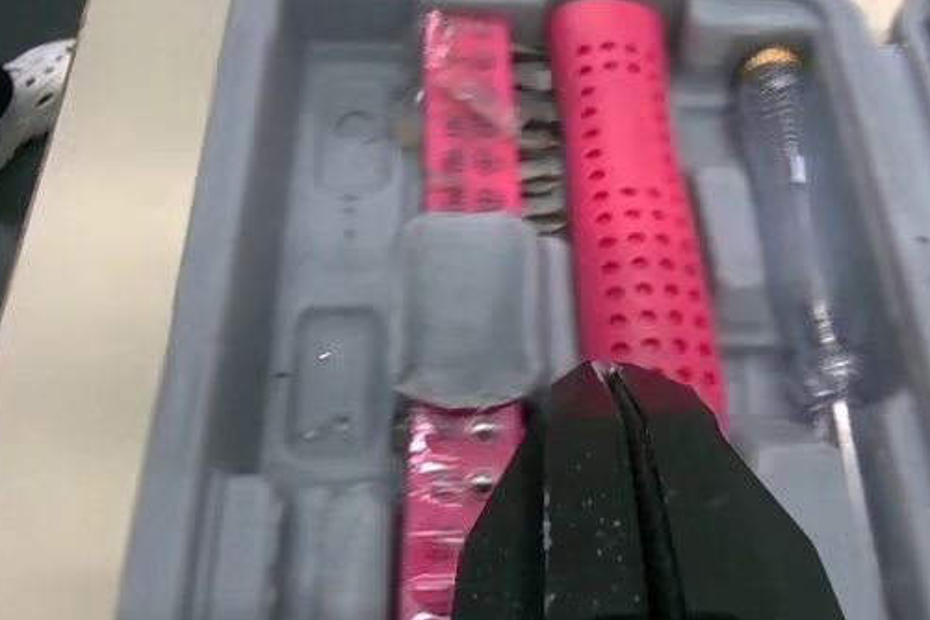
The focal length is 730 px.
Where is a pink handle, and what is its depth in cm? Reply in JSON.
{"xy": [630, 177], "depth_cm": 12.5}
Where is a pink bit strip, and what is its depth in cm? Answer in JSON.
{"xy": [459, 121], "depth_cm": 12.8}
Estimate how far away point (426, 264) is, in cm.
11.5
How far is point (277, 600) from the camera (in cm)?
9.9
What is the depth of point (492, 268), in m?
0.12
